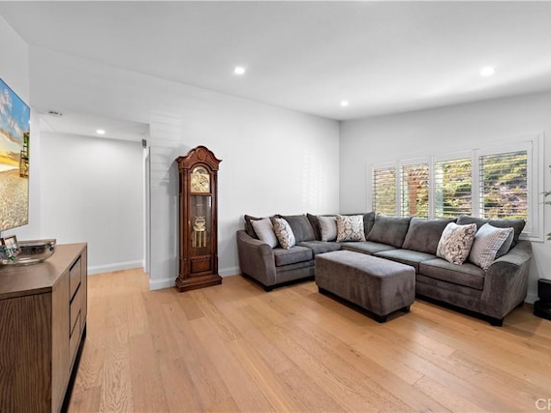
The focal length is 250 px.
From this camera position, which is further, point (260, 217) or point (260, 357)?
point (260, 217)

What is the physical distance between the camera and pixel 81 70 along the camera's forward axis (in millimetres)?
2942

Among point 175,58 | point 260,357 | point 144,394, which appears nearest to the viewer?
point 144,394

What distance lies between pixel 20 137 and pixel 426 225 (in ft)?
14.4

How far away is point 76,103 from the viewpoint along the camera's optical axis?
2947mm

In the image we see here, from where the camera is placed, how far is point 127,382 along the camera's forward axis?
174cm

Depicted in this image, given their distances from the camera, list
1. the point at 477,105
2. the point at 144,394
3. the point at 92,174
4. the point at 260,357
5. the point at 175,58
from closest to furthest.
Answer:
1. the point at 144,394
2. the point at 260,357
3. the point at 175,58
4. the point at 477,105
5. the point at 92,174

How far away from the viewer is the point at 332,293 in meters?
3.03

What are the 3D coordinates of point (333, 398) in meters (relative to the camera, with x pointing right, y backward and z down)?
(0.36, -1.54, 1.18)

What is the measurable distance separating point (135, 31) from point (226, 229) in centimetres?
256

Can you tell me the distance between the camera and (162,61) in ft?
9.58

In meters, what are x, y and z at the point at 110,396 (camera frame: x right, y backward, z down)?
(-1.02, -1.62, 1.19)

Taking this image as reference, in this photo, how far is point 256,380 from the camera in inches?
67.7

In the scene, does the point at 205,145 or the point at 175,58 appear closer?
the point at 175,58

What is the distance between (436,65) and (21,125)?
12.5 ft

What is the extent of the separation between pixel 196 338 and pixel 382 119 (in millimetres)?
4431

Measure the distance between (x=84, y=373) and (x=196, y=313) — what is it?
3.32 ft

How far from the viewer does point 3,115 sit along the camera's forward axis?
174cm

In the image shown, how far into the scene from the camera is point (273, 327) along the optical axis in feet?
7.90

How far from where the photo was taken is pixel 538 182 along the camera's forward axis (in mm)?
2910

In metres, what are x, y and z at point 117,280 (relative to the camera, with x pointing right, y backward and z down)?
(-2.31, -3.82, 1.08)

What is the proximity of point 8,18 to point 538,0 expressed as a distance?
414 centimetres
